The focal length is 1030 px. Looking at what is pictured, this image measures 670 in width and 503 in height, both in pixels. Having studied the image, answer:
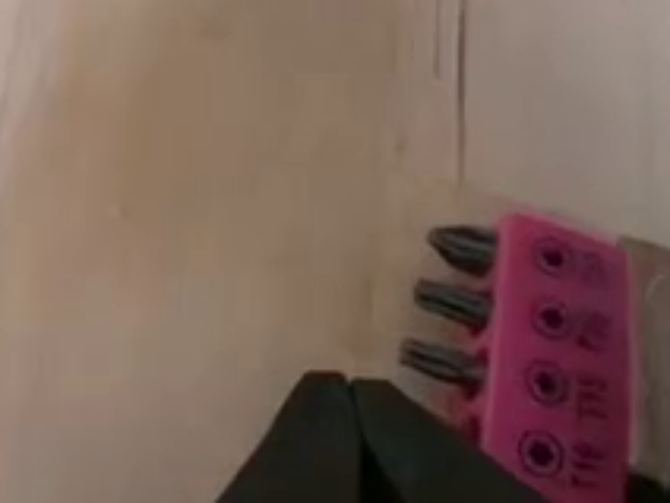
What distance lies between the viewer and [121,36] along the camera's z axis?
5.48 inches

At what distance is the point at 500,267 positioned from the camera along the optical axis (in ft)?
0.424

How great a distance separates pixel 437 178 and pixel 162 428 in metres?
0.054

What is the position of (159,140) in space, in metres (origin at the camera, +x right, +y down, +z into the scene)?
(-0.023, -0.015, 0.134)

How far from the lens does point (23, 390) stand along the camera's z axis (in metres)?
0.115

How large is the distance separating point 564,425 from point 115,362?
52mm

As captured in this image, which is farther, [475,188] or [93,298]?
[475,188]

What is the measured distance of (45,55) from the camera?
0.440ft

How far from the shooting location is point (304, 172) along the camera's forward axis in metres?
0.140

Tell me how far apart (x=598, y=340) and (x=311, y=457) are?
5.5cm

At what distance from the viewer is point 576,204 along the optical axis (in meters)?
0.150

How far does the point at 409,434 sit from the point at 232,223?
52 mm

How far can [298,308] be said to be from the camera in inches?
5.10

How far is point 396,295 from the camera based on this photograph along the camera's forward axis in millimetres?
134

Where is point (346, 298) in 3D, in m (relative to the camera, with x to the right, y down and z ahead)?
(0.001, 0.006, 0.132)

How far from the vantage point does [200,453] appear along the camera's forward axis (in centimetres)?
11.6

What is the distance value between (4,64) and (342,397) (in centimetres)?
6.7

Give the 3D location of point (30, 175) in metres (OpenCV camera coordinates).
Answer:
(-0.038, -0.009, 0.126)
